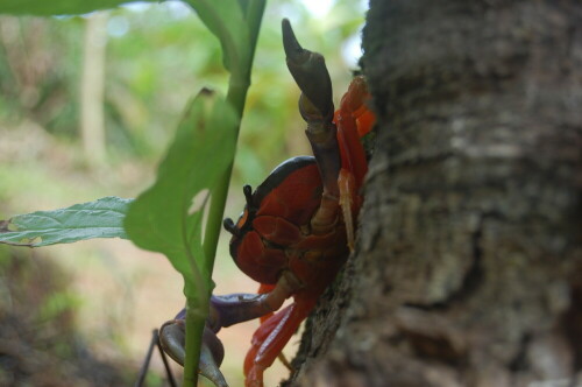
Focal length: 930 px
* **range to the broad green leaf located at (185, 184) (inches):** 10.1
